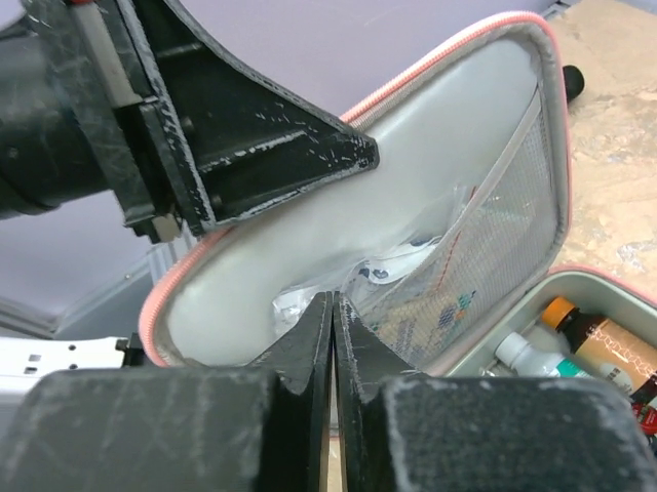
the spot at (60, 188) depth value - 139 mm
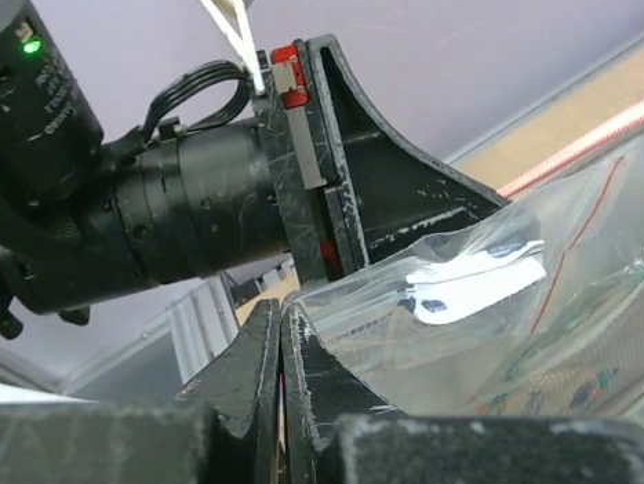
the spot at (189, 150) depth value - 198 mm
